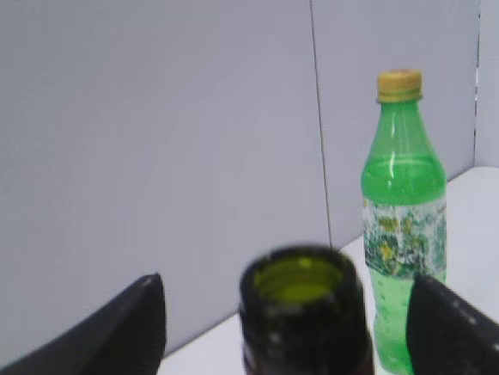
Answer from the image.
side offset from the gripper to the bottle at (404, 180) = Right: 8.7 centimetres
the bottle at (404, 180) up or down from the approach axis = Down
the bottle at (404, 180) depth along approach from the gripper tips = 18.6 centimetres
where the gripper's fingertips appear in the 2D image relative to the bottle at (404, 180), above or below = Below
